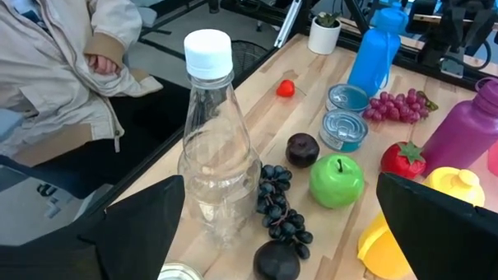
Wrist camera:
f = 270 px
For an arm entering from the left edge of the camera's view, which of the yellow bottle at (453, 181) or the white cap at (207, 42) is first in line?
The white cap.
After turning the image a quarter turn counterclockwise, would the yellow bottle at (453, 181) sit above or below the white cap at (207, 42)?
Above.
